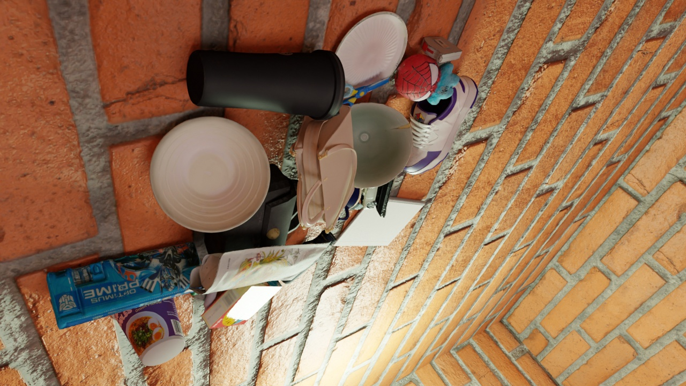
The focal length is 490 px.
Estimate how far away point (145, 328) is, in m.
0.882
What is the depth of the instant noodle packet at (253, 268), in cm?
91.9
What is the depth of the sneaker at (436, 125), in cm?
103.5
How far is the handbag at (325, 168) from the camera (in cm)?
82.7
